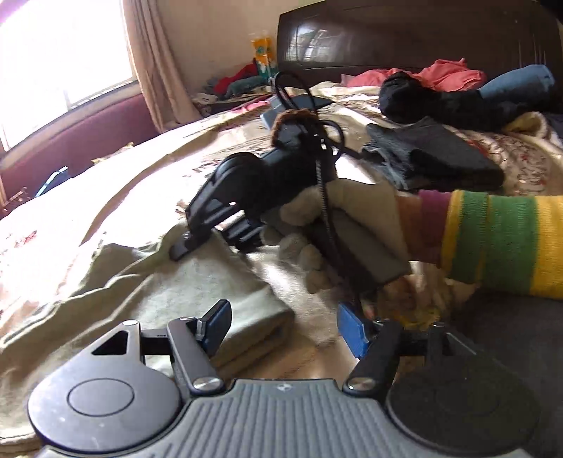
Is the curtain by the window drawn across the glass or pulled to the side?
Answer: Pulled to the side
In this photo, does the black garment located at (422,102) lie less than 1000 mm from the point the shot was taken from? Return a boolean.
Answer: True
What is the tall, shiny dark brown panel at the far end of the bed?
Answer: A headboard
Quick sanity check: the dark headboard located at (404,35) more than 410 mm out from the camera? Return a boolean.
Answer: True
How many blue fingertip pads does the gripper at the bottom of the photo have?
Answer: Two
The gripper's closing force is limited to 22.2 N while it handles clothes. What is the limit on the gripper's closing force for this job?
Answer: The closing force is limited to 22.2 N.
